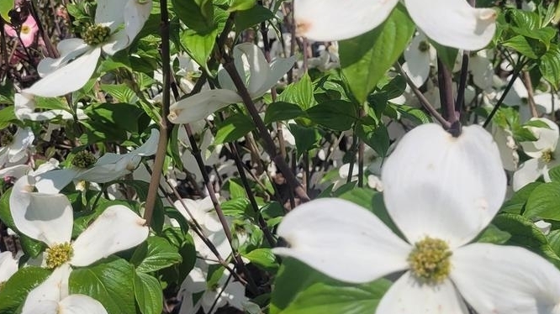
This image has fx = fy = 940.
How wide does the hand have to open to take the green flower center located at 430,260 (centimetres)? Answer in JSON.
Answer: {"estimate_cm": 1.7}
